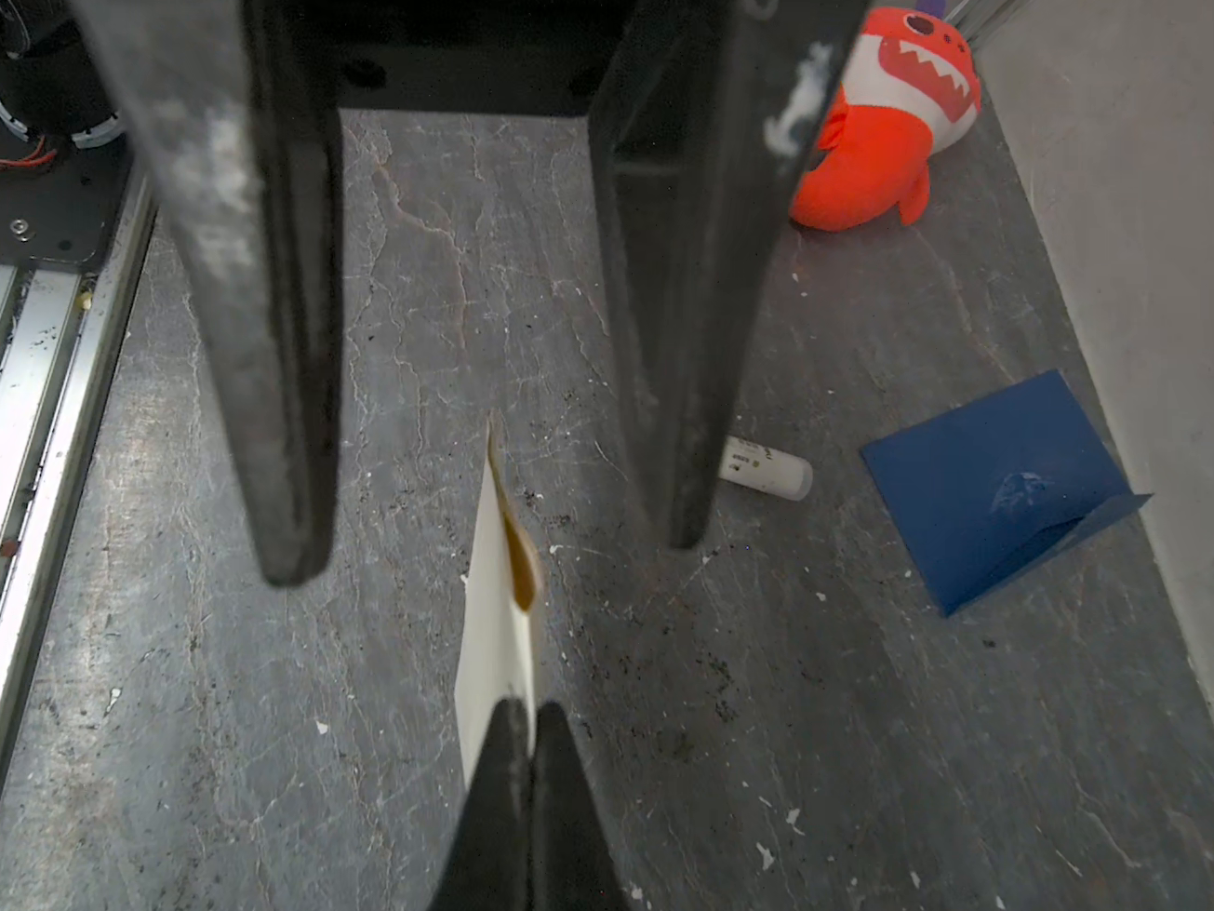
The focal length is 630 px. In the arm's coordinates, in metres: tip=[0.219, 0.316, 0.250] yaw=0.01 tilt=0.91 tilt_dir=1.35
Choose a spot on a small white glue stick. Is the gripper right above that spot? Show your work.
Small white glue stick: pixel (766, 467)
Going straight down, the gripper lands at: (387, 686)
Gap right in the picture ≈ 0.212 m
Gap up in the picture ≈ 0.109 m
Picture right, in the arm's axes = (cos(yaw), sin(yaw)) = (cos(0.01), sin(0.01)) = (1.000, 0.010)
Picture up, in the arm's axes = (-sin(yaw), cos(yaw)) = (-0.010, 1.000)
Move = gap right × picture right + gap up × picture up = 0.212 × (1.000, 0.010) + 0.109 × (-0.010, 1.000) = (0.211, 0.111) m
New position = tip + move = (0.219, 0.316) + (0.211, 0.111) = (0.430, 0.427) m
Length of the move = √(0.211² + 0.111²) = 0.238 m
Lined up (within 0.02 m)? 0.238 ≥ 0.02, so no
